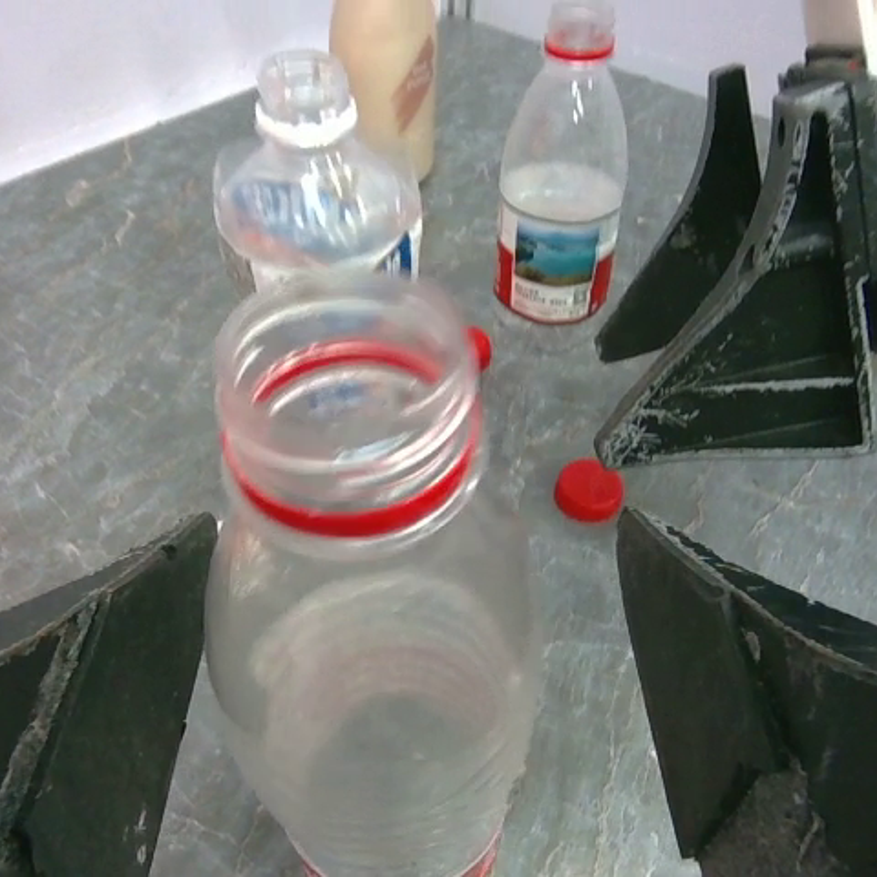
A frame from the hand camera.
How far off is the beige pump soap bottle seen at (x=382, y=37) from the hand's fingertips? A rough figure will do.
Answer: 40cm
